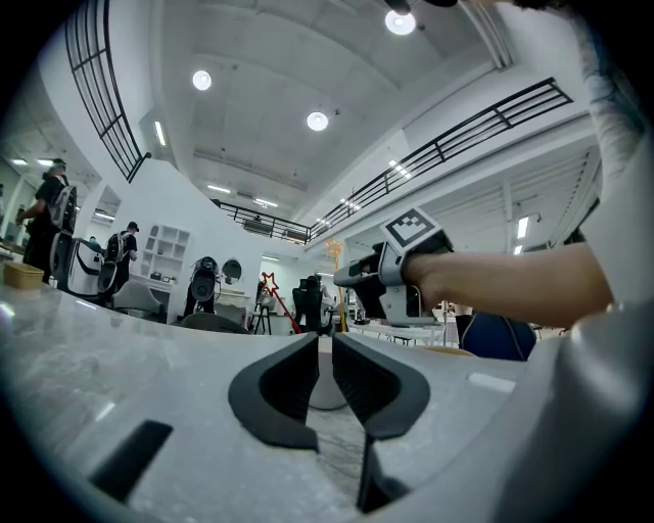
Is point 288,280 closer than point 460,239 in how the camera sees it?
No

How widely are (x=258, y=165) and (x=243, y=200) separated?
8.881ft

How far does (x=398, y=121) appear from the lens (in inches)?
132.32

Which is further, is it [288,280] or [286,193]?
[286,193]

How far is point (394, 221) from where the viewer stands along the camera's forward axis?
21.5 cm

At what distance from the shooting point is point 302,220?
9470mm

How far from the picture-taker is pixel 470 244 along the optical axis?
3894mm

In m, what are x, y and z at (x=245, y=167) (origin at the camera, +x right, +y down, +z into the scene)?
(-3.537, -3.936, 5.666)

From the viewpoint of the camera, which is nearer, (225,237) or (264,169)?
(225,237)

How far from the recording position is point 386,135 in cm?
390.9

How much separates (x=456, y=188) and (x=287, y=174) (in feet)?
20.76

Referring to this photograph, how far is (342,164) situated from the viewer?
5517 mm

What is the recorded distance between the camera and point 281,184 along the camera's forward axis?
6.74m

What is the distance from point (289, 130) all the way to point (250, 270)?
469.1cm

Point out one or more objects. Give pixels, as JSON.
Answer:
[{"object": "cup", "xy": [325, 379]}]

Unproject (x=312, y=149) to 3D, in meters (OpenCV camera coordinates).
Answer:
(-0.564, -3.982, 4.986)

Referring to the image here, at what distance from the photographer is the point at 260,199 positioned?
7.71 m

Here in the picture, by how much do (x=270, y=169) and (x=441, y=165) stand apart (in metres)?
6.32
